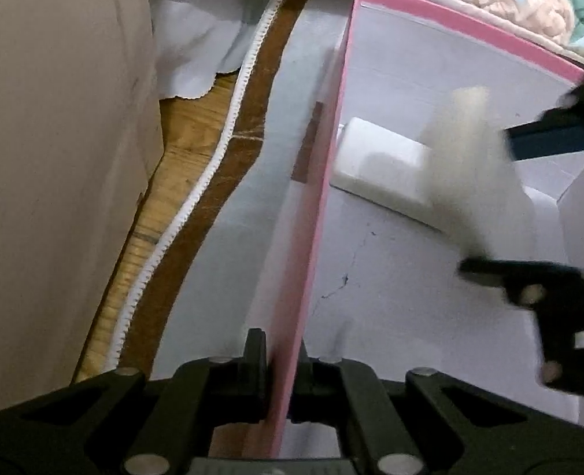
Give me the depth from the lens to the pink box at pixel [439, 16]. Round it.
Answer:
approx. 21 centimetres
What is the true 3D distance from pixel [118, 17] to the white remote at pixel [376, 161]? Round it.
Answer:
approx. 17 centimetres
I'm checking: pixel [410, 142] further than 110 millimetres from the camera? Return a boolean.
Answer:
true
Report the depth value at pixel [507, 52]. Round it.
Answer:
approx. 21 centimetres
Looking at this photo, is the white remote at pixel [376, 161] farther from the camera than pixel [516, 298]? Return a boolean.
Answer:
true
